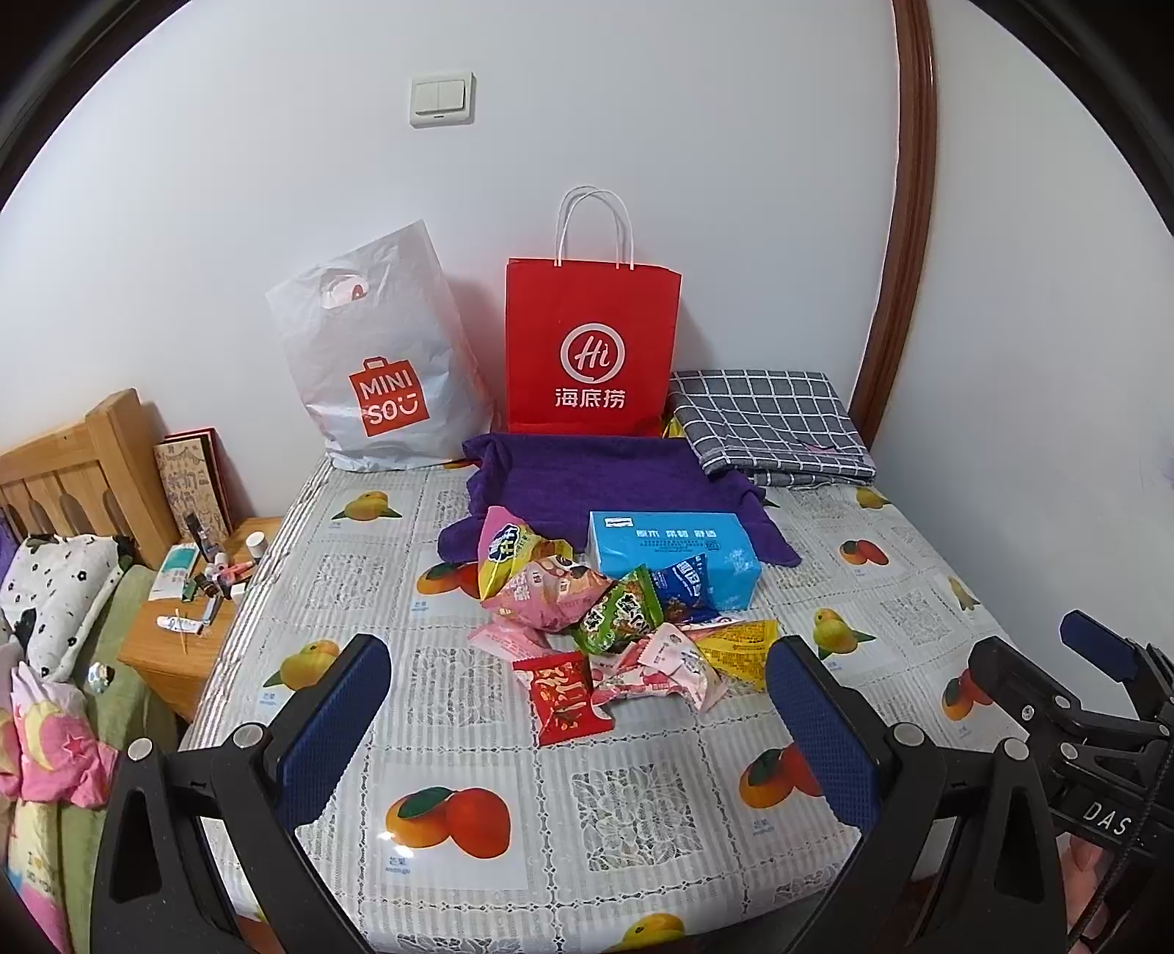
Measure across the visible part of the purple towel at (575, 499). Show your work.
Actual span ≈ 34.7 cm
Edge pixels: (468, 498), (761, 501)
Span in the image = √((761 - 468)² + (501 - 498)²) = 293 px
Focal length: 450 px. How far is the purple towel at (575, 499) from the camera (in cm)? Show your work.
Depth = focal length · actual span / span in the image = 450 · 34.7 / 293 = 53.3 cm
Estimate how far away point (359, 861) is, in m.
0.20
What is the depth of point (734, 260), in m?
0.61
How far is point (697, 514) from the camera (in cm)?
44.5
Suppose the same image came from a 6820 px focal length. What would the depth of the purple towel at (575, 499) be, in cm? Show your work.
Depth = focal length · actual span / span in the image = 6820 · 34.7 / 293 = 807.7 cm
